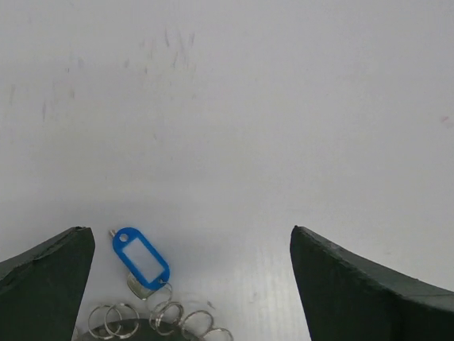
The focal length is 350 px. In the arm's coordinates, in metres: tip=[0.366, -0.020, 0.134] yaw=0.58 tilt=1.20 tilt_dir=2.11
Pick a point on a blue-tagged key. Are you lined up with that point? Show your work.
Blue-tagged key: at (147, 265)
Going straight down, the gripper lands at: (176, 264)
Error right in the image ≈ -0.021 m
Error up in the image ≈ -0.002 m
Image right, in the arm's axes = (cos(yaw), sin(yaw)) = (cos(0.58), sin(0.58)) = (0.836, 0.548)
Image up, in the arm's axes = (-sin(yaw), cos(yaw)) = (-0.548, 0.836)
Move = error right × image right + error up × image up = -0.021 × (0.836, 0.548) + (-0.002) × (-0.548, 0.836) = (-0.016, -0.013) m
New position = tip + move = (0.366, -0.020) + (-0.016, -0.013) = (0.350, -0.033) m
Length of the move = √((-0.016)² + (-0.013)²) = 0.021 m
Lined up (within 0.02 m)? 0.021 ≥ 0.02, so no
